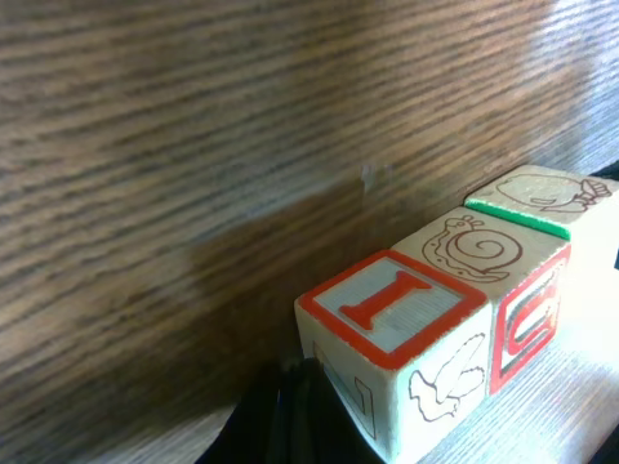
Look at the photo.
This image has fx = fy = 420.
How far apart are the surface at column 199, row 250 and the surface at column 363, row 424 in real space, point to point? 4.6 centimeters
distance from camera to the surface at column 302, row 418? 7.3 centimeters
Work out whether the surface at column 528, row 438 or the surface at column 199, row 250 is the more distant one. the surface at column 528, row 438
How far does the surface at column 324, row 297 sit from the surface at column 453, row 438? 12.1 centimeters
